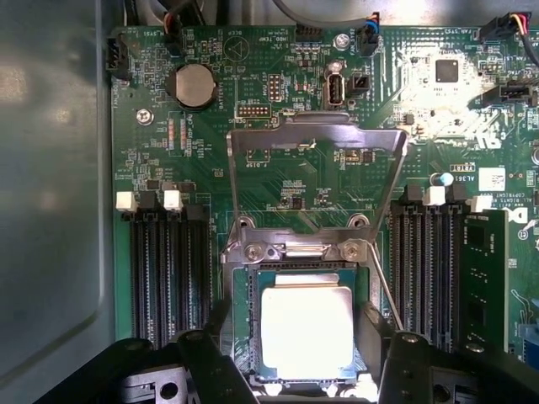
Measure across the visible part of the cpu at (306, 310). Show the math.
True size ≈ 5.1 cm
Edges: (306, 273), (306, 380)
Size in pixels = 380 - 273 = 107 px
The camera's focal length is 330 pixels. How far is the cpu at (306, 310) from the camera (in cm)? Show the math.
Distance from the camera = focal length * true size / size in pixels = 330 * 5.1 / 107 = 15.7 cm
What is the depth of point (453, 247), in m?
0.158
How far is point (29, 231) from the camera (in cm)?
10.6
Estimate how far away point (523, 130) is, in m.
0.162
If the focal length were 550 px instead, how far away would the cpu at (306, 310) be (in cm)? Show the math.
Distance from the camera = focal length * true size / size in pixels = 550 * 5.1 / 107 = 26.2 cm
